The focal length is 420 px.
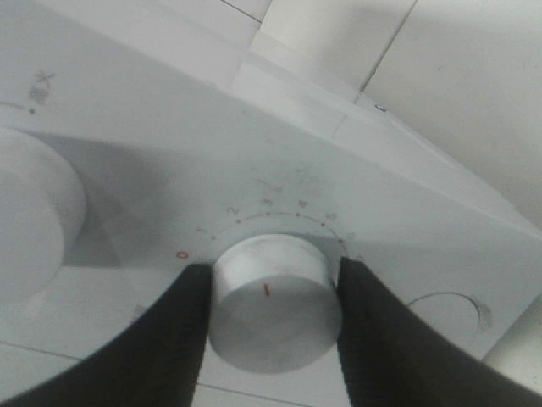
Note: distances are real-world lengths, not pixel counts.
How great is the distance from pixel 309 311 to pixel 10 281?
0.07 m

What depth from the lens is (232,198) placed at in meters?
0.11

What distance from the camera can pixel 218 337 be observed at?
10.8 centimetres

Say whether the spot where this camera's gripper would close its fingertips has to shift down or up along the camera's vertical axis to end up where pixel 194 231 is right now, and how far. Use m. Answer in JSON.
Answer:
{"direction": "up", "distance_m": 0.019}

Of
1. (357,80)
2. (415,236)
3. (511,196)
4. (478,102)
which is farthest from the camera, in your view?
(357,80)

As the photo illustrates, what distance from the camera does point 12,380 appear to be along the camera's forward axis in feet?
0.43

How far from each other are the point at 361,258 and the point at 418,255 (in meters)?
0.02

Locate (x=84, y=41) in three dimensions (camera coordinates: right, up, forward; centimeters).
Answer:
(-4.0, 3.1, 9.2)

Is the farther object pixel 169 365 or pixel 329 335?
pixel 329 335

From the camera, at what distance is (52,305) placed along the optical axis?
0.392ft

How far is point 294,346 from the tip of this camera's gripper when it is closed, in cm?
1.5

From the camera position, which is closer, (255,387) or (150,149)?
(150,149)

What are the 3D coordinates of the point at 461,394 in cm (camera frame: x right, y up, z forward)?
(2.7, -3.0, 6.1)

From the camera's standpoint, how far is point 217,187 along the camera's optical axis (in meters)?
0.11

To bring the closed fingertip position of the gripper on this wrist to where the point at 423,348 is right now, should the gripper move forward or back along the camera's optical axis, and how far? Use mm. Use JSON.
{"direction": "back", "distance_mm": 44}

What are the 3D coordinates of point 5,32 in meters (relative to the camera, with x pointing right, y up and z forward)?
(-0.055, 0.032, 0.089)

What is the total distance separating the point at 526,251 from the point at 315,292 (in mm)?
78

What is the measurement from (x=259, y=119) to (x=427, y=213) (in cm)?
5.8

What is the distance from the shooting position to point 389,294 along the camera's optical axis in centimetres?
9.8

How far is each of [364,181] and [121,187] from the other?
0.06 m

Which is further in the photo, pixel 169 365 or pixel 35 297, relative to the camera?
pixel 35 297

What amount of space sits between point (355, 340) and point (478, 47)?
8.75 inches

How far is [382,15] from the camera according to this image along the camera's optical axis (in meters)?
0.40

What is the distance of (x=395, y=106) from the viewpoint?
0.32 m

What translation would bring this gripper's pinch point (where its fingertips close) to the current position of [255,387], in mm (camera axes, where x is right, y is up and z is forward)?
(-6, -37, 25)

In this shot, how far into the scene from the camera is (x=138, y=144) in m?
0.10

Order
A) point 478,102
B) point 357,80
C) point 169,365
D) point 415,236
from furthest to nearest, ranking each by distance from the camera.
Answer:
point 357,80 > point 478,102 > point 415,236 > point 169,365
